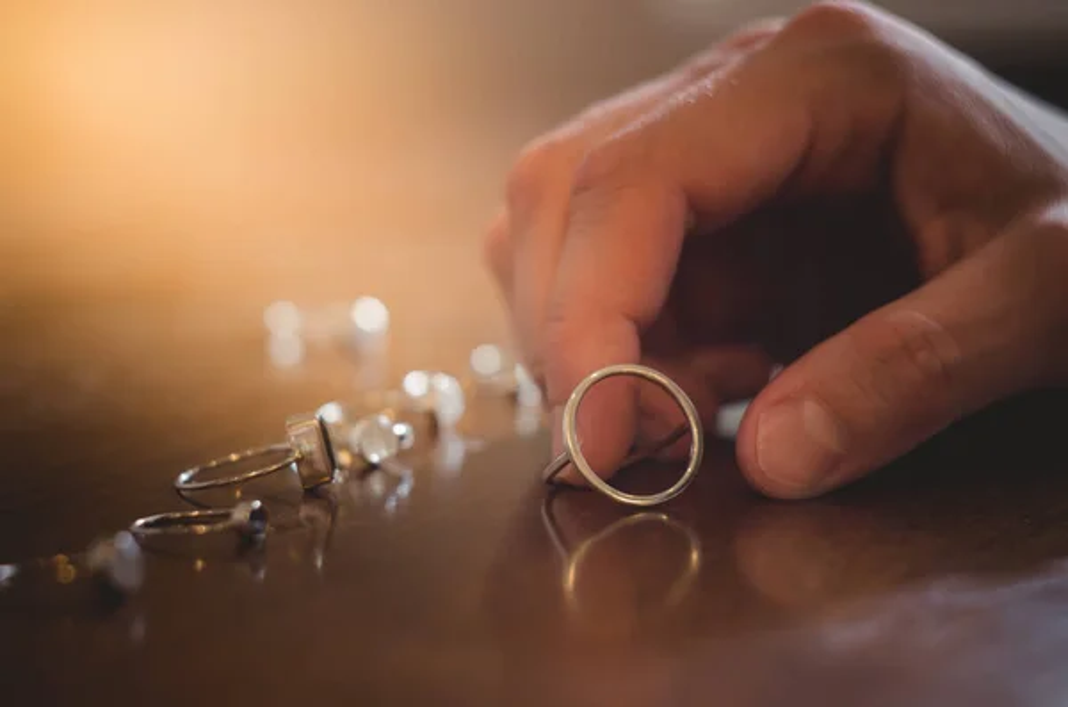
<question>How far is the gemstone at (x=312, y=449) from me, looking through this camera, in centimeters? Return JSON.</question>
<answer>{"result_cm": 24.5}</answer>
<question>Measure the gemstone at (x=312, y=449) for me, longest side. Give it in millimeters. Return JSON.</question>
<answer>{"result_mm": 11}</answer>
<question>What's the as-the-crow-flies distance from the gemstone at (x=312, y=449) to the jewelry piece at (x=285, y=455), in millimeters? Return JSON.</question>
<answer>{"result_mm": 16}</answer>
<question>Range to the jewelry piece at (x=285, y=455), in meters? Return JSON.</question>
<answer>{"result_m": 0.259}</answer>
